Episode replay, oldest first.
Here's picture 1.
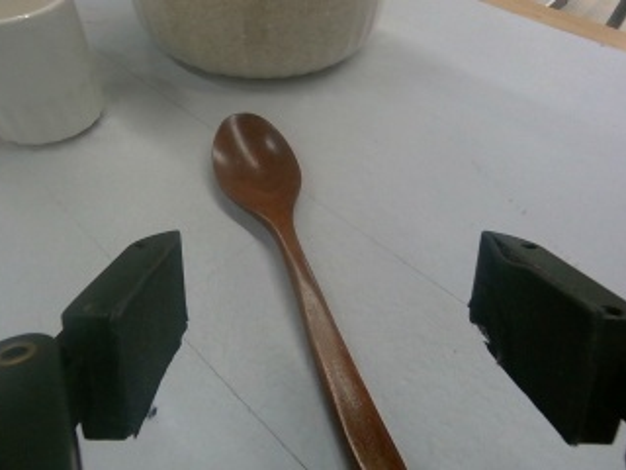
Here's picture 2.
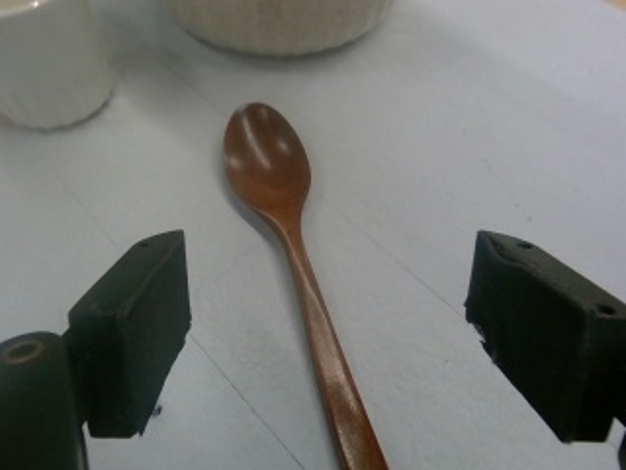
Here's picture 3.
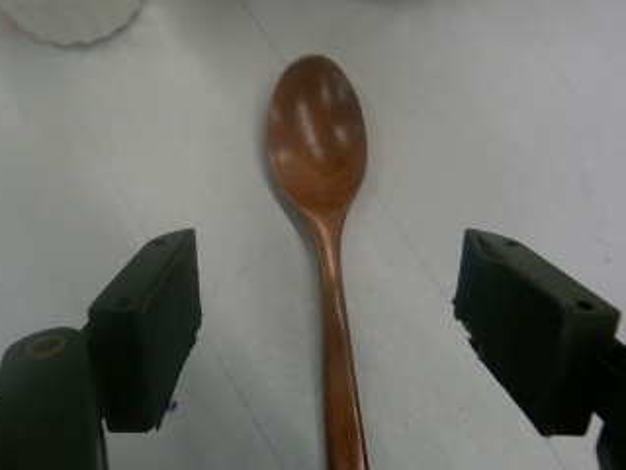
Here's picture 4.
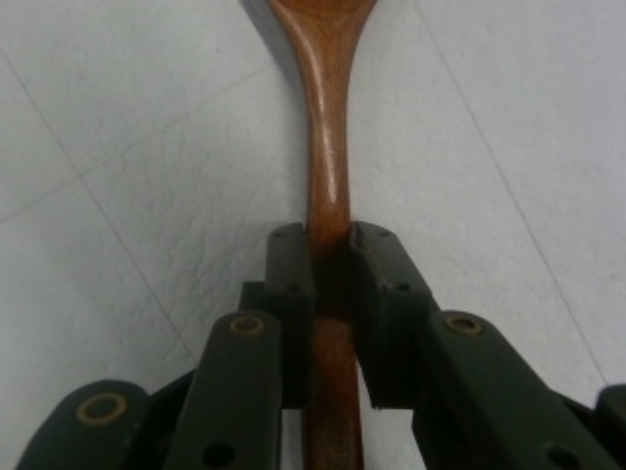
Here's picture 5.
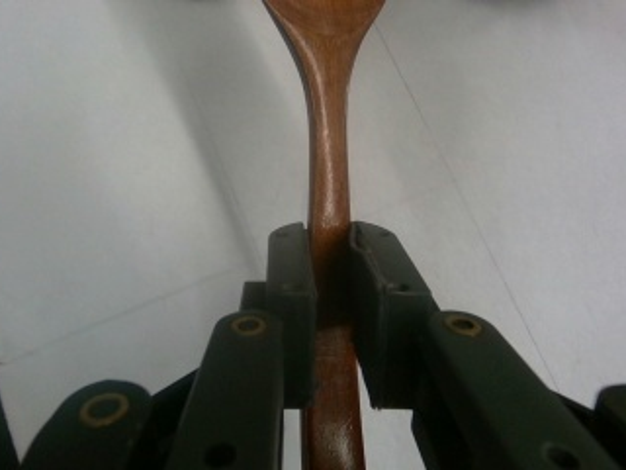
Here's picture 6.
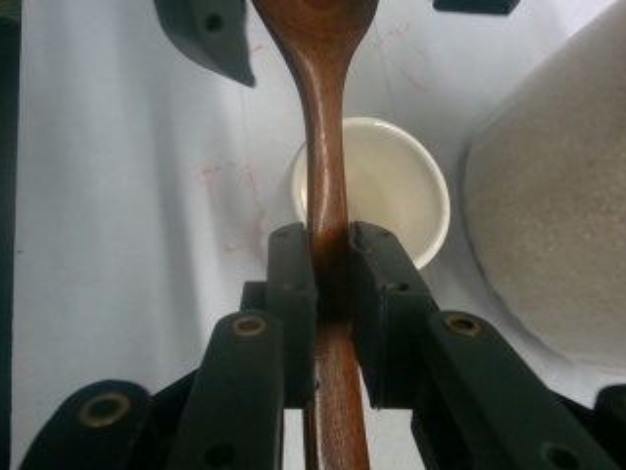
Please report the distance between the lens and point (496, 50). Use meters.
0.301 m

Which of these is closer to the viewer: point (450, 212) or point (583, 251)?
point (583, 251)

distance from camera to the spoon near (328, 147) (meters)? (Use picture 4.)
0.090 m

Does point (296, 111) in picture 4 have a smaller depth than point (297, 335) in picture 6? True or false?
false

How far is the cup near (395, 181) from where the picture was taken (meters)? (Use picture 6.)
0.179 m

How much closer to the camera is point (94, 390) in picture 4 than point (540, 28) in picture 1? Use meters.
0.300 m

